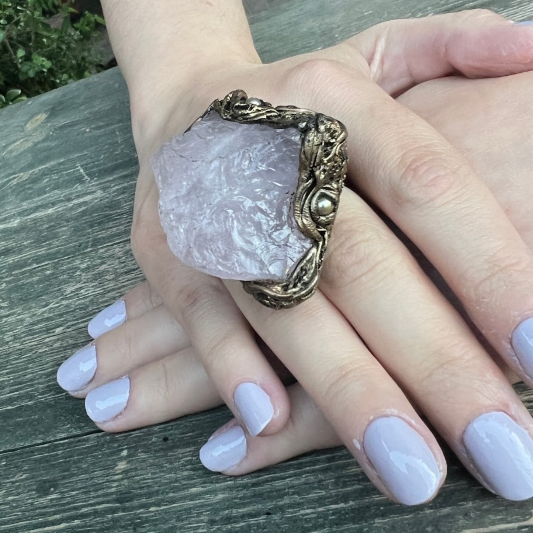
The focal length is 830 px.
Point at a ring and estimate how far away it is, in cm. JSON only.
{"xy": [254, 196], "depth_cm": 19.7}
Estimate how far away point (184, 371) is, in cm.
24.3
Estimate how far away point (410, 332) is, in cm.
19.7
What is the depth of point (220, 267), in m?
0.20
